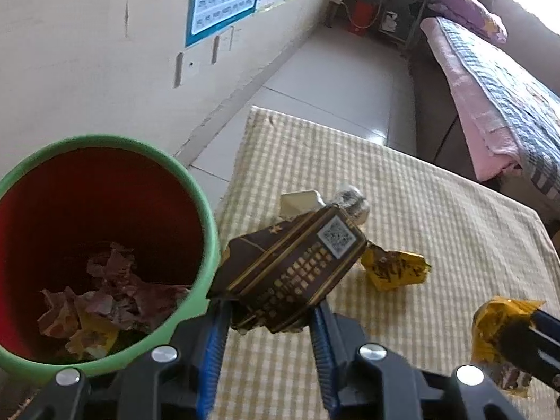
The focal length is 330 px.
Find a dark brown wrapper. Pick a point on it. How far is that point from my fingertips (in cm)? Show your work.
Where the fingertips would meet: pixel (270, 295), depth ≈ 13.1 cm
Dark brown wrapper: pixel (294, 272), depth ≈ 10.5 cm
Ahead = object depth - fingertip depth = 10.5 - 13.1 = -2.6 cm
Right of the fingertips ≈ 0.8 cm
Down from the fingertips ≈ -1.4 cm
Straight-line distance = √(ahead² + right² + down²) = √((-2.6)² + 0.8² + (-1.4)²) = 3.1 cm
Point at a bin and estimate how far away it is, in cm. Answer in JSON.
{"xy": [196, 217], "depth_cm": 29.0}
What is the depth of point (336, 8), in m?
2.054
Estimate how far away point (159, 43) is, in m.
0.549
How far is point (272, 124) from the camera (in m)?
0.423
